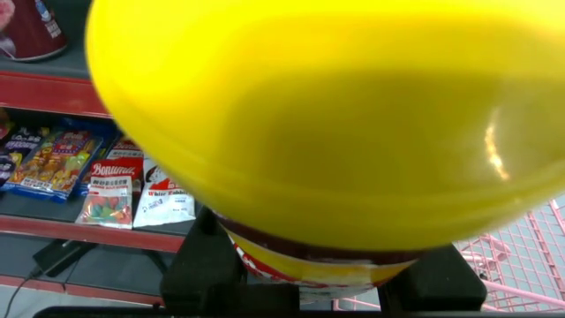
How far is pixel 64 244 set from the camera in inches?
38.78

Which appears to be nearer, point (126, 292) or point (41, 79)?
point (41, 79)

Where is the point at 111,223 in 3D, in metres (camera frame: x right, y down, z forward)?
(-0.386, 0.138, 0.654)

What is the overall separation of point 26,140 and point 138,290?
1.867ft

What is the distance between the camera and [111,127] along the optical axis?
2.594 feet

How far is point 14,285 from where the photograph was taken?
0.946 m

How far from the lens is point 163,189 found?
67.3 cm

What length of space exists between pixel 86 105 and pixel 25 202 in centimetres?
55.4

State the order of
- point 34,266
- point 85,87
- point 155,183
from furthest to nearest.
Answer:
point 34,266 → point 155,183 → point 85,87

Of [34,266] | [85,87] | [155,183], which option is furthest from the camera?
[34,266]

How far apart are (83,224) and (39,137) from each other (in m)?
0.311

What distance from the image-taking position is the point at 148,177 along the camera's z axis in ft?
2.251

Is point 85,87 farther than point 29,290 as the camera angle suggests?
No

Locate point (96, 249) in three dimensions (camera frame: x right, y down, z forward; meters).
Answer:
(-0.660, 0.308, 1.030)

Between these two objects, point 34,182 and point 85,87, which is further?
point 34,182

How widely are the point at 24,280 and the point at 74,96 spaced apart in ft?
3.163

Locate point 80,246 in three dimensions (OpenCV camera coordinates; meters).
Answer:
(-0.688, 0.286, 0.988)

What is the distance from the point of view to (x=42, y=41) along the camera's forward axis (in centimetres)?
31.3

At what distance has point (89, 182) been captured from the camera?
700 millimetres

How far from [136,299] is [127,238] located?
46.4cm

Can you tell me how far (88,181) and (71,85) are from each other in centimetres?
47.5

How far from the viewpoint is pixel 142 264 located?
1012mm

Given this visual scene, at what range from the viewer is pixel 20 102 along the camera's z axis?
33.0 cm
